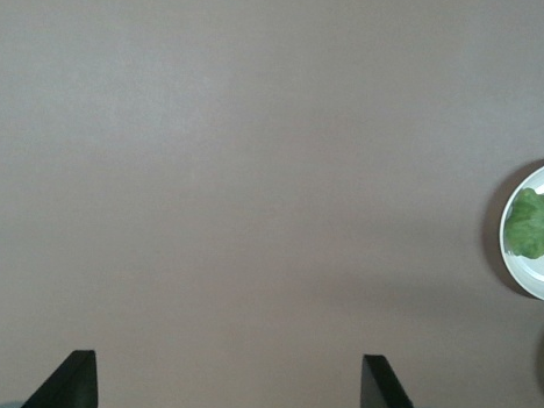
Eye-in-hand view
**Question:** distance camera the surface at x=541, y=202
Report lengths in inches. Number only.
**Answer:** 23.5

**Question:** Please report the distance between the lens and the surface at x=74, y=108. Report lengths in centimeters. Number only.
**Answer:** 61.4

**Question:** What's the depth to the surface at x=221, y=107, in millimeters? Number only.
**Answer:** 613

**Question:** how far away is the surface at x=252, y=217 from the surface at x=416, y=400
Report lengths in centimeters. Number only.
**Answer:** 35.5

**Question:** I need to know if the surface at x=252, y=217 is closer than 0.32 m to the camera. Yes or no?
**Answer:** no

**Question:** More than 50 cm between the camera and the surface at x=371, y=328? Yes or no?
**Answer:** yes

